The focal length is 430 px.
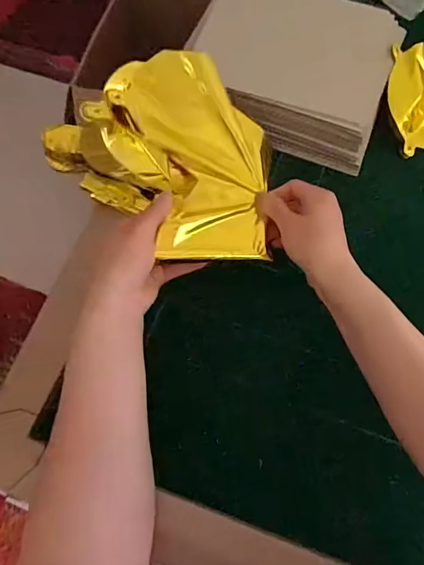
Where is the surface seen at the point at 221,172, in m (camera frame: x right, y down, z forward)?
(0.012, -0.107, 0.416)

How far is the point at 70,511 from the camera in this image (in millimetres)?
317

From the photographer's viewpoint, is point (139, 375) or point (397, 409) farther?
point (139, 375)

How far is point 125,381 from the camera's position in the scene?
366 mm

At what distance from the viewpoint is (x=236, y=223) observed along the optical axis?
0.414 metres

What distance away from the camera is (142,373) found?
0.378 meters

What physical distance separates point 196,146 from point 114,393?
0.755 ft

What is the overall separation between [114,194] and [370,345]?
0.283 m

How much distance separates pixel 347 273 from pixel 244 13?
0.520 meters

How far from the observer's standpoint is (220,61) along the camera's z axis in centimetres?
70.0

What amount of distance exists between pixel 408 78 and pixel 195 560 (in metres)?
0.524

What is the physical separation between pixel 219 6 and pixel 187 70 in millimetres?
326

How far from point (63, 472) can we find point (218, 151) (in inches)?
11.57

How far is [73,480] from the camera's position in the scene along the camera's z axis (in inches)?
12.73

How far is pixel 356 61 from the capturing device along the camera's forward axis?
0.679 m

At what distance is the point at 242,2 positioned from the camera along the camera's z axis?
64.9 centimetres

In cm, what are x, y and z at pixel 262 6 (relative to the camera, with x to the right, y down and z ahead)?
(8.1, -42.8, 65.2)

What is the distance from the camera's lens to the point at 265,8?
65.3cm

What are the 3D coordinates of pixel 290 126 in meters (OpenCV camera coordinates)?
(0.084, -0.164, 0.442)
